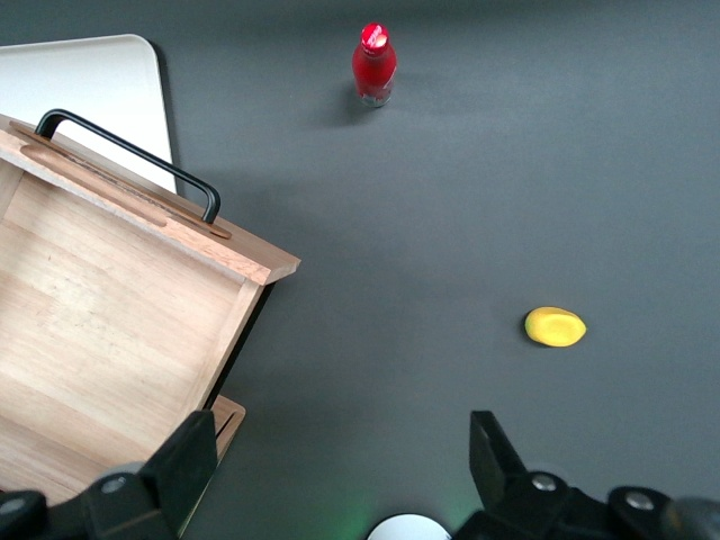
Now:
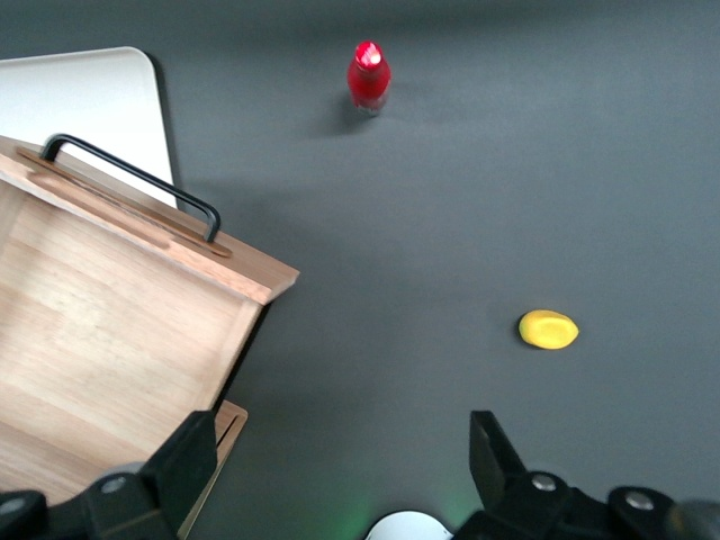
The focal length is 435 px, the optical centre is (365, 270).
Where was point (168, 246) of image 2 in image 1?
[165, 224]
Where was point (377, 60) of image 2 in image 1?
[383, 43]
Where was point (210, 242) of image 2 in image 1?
[210, 223]
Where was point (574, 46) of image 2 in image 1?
[582, 38]
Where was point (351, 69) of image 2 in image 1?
[357, 53]
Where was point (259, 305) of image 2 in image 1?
[258, 286]
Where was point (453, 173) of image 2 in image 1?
[459, 166]
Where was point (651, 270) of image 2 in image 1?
[661, 267]
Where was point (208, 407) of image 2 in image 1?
[204, 396]
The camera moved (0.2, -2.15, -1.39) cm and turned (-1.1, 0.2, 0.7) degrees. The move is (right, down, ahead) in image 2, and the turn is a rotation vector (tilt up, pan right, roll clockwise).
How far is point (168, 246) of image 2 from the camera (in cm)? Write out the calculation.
In image 1: (165, 224)
Lens distortion: small
Corrected for the turn = (165, 224) rotated by (1.1, -0.2, -0.7) degrees = (162, 218)
Disparity in y = 218 - 246 = -28 px
Pixels from centre = 218 - 270 = -52 px
Depth = (focal length · move down - pixels from centre · move ahead) / disparity = (435 · (-2.15) - (-52) · (-1.39)) / (-28) = (-935.25 - 72.28) / (-28) = -1007.53 / (-28) = 36.0 cm
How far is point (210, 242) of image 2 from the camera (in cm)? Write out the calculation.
In image 1: (210, 223)
Lens distortion: small
Corrected for the turn = (210, 223) rotated by (1.1, -0.2, -0.7) degrees = (207, 216)
Disparity in y = 216 - 242 = -26 px
Pixels from centre = 216 - 270 = -54 px
Depth = (focal length · move down - pixels from centre · move ahead) / disparity = (435 · (-2.15) - (-54) · (-1.39)) / (-26) = (-935.25 - 75.06) / (-26) = -1010.31 / (-26) = 38.9 cm
